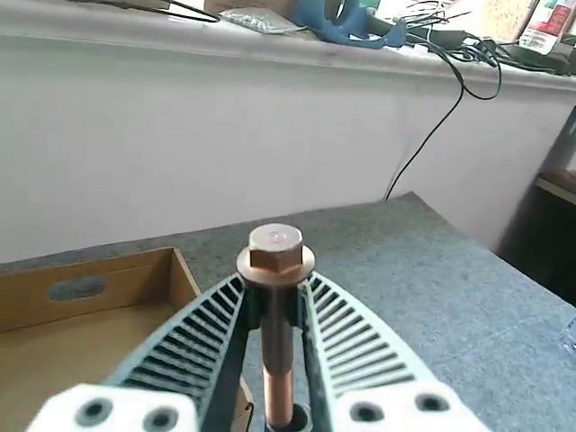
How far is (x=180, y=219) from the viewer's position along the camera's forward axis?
0.519m

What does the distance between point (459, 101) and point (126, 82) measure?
0.534m

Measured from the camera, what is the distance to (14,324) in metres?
0.350

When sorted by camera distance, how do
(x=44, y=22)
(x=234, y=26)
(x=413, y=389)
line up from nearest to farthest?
(x=413, y=389), (x=44, y=22), (x=234, y=26)

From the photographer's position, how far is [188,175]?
1.608 feet

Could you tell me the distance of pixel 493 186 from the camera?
3.013ft

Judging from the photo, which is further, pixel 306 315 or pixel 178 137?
pixel 178 137

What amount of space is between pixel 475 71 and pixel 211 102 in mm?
442

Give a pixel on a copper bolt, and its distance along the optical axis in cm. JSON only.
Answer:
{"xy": [274, 305], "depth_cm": 11.6}

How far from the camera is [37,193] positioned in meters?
0.413

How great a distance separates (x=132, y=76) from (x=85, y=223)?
0.576 feet

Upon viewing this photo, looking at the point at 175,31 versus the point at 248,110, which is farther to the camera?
the point at 248,110

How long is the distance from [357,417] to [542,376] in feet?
1.608

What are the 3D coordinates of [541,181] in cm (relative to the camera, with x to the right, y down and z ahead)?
(63.7, -7.4, 100.3)

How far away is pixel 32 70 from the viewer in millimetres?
344

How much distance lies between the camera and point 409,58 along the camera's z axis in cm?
54.3

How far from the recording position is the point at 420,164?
72.4 cm

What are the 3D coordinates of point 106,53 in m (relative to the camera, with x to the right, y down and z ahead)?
(-0.156, -0.141, 0.365)
